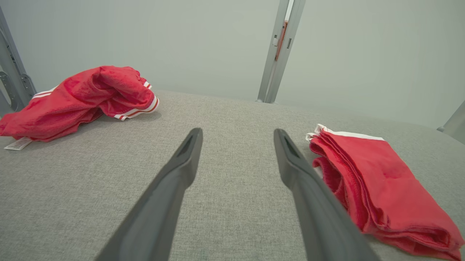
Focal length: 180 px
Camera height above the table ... 19 centimetres.
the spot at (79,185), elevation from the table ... 0 centimetres.
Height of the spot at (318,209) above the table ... 14 centimetres.
